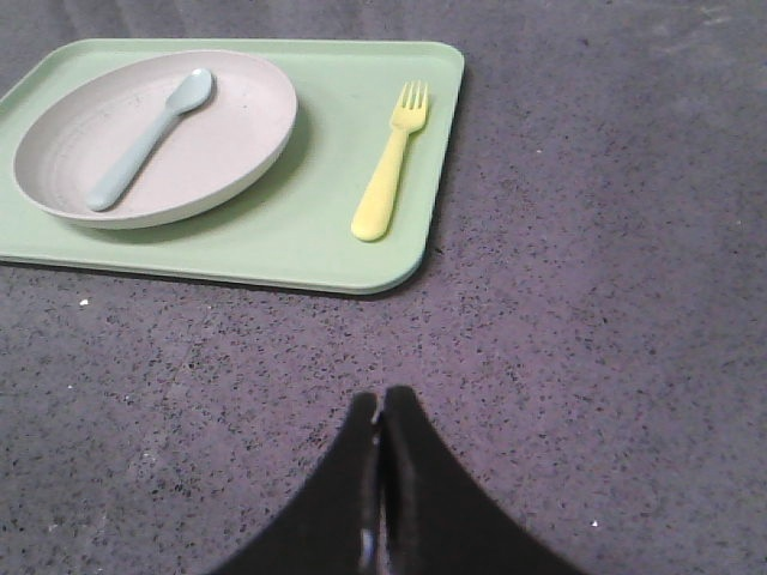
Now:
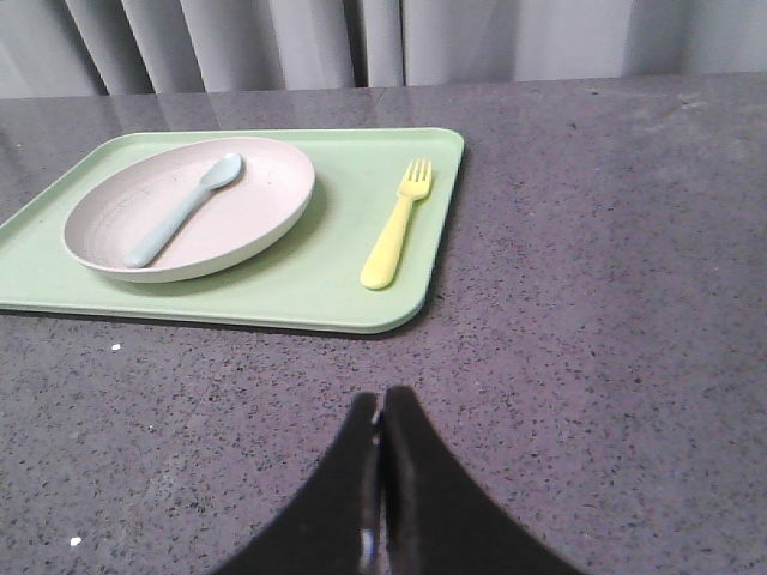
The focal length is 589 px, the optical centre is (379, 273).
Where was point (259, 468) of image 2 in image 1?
[248, 447]
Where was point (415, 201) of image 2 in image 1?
[410, 134]
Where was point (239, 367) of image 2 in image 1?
[220, 329]
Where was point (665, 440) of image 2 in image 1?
[680, 420]
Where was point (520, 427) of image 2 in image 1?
[527, 403]
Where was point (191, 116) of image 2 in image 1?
[152, 18]
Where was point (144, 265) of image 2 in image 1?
[108, 206]
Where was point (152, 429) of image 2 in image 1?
[129, 400]
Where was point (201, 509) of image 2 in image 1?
[187, 493]
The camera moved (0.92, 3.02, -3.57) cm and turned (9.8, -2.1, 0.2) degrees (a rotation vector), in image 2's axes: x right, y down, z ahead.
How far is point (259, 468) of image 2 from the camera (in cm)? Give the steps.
In image 1: (248, 447)
Lens distortion: small
With the camera's turn undone = (248, 447) rotated by (-9.8, 2.1, -0.2) degrees = (263, 562)
Shift in y = 562 - 468 = 94 px
Pixels from centre = 562 - 273 = 289 px
Depth = (focal length * move down - pixels from centre * move ahead) / shift = (589 * 3.02 - 289 * (-3.57)) / 94 = (1778.78 - (-1031.73)) / 94 = 2810.51 / 94 = 29.9 cm
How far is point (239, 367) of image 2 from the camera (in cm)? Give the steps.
In image 1: (220, 329)
Lens distortion: small
With the camera's turn undone = (220, 329) rotated by (-9.8, 2.1, -0.2) degrees = (239, 433)
Shift in y = 433 - 367 = 66 px
Pixels from centre = 433 - 273 = 160 px
Depth = (focal length * move down - pixels from centre * move ahead) / shift = (589 * 3.02 - 160 * (-3.57)) / 66 = (1778.78 - (-571.2)) / 66 = 2349.98 / 66 = 35.6 cm
